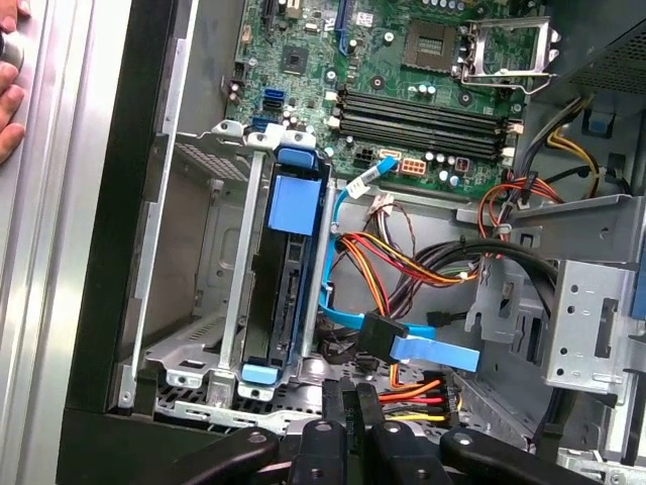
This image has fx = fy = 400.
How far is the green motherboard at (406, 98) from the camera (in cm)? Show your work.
Actual size ≈ 24.5 cm
Endpoints: (229, 98), (523, 98)
Size in pixels = 523 - 229 = 294 px
Distance from the camera = focal length * actual size / size in pixels = 400 * 24.5 / 294 = 33.3 cm
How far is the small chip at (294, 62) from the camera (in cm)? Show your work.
Actual size ≈ 2.2 cm
Endpoints: (292, 73), (297, 47)
Size in pixels = sqrt((297 - 292)^2 + (73 - 47)^2) = 26 px
Distance from the camera = focal length * actual size / size in pixels = 400 * 2.2 / 26 = 33.8 cm
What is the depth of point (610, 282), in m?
0.19
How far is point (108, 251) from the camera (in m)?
0.18
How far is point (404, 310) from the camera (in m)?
0.29
